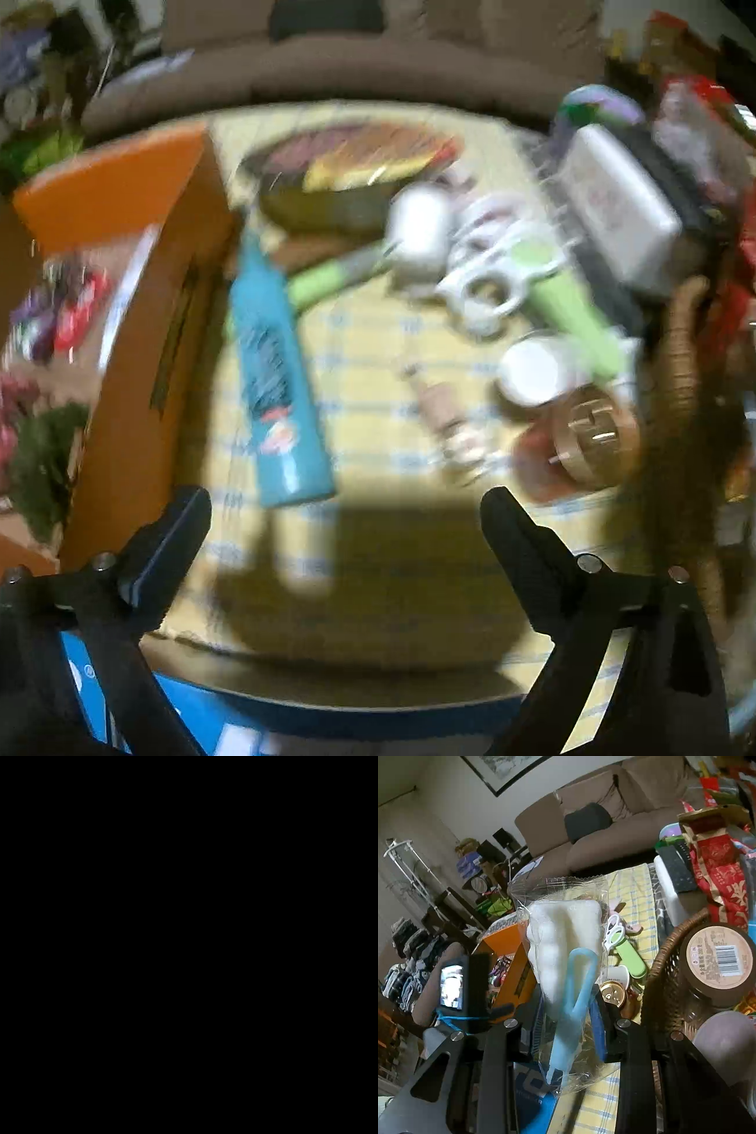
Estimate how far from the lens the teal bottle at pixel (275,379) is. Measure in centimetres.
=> Its depth is about 17.8 cm.
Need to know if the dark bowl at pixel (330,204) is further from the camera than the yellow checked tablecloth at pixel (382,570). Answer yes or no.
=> yes
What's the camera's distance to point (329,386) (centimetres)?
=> The depth is 21.0 cm.
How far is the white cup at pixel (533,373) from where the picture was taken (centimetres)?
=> That's 17.5 cm.
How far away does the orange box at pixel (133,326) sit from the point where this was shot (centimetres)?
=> Estimated at 12.4 cm.
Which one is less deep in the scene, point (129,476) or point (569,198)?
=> That's point (129,476).
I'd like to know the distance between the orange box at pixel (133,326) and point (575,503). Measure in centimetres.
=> About 25.0 cm.
